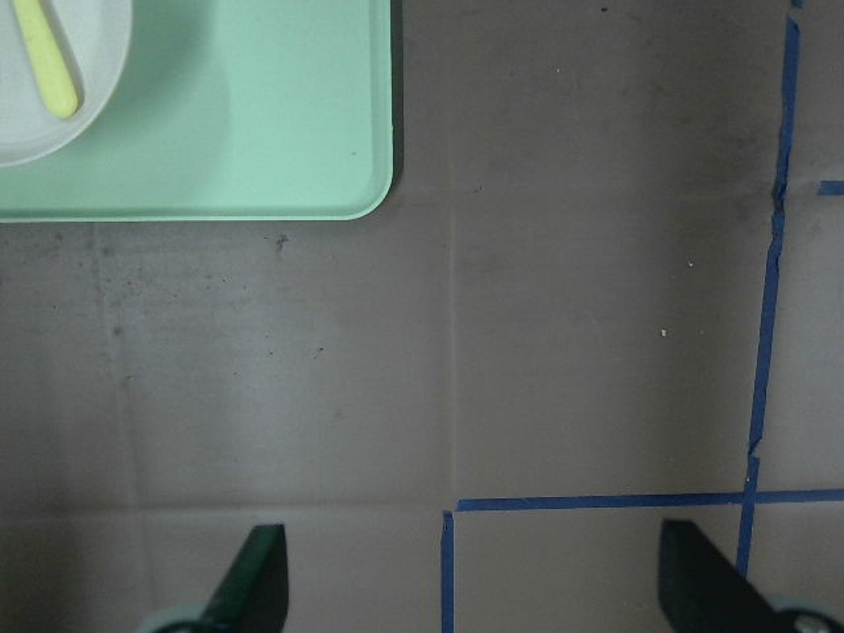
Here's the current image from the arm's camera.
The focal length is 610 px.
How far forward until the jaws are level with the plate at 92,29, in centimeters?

27 cm

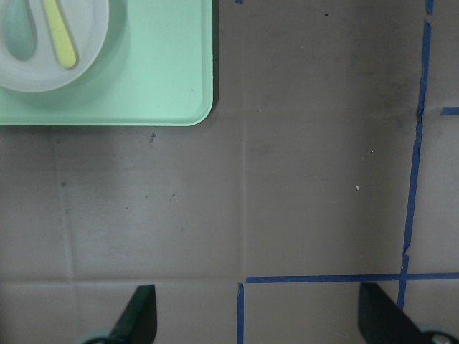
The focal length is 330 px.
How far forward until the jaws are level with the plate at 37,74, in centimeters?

28 cm

